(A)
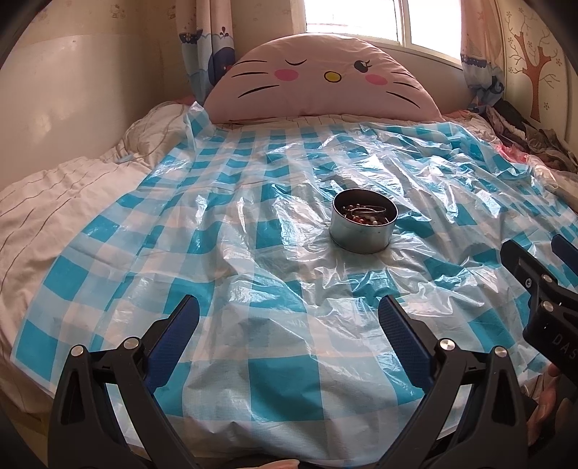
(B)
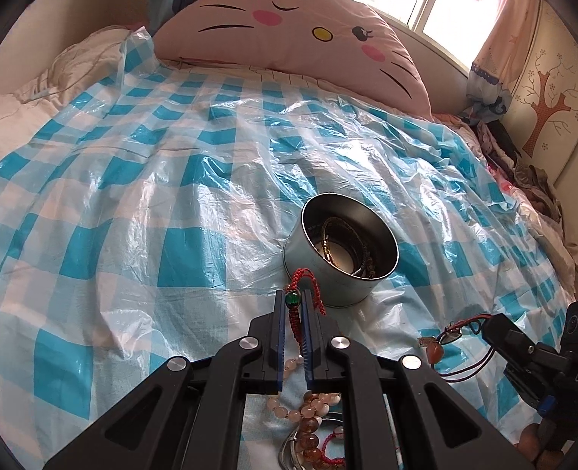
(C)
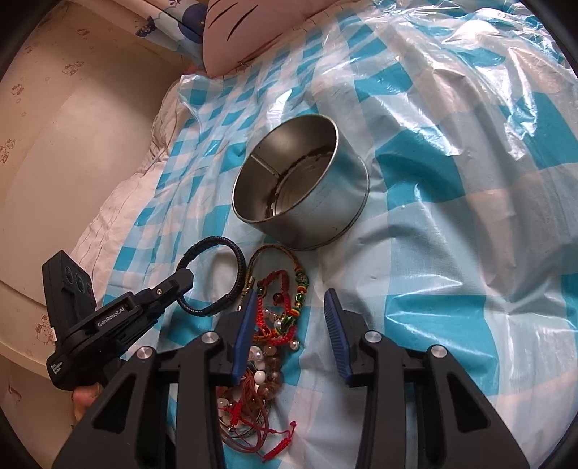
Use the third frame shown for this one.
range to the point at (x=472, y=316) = 7.4 centimetres.
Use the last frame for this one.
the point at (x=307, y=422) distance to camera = 9.3 centimetres.
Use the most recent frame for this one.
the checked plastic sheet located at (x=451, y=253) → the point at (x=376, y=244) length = 4.6 centimetres.
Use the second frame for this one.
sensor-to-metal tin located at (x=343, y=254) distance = 23.7 centimetres.
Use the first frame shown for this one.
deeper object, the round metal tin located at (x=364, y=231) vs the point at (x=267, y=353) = The round metal tin located at (x=364, y=231).
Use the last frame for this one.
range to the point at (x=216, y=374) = 6.4 centimetres.
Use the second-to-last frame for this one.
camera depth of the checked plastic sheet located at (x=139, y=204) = 18.5 centimetres.
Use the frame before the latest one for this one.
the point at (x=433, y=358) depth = 14.7 centimetres.
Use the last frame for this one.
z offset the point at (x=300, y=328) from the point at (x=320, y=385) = 3.0 centimetres.
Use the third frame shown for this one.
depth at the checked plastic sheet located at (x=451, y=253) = 9.3 centimetres.
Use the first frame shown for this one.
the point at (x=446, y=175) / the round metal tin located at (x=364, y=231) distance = 34.6 centimetres.
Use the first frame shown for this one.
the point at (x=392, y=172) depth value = 43.0 centimetres.
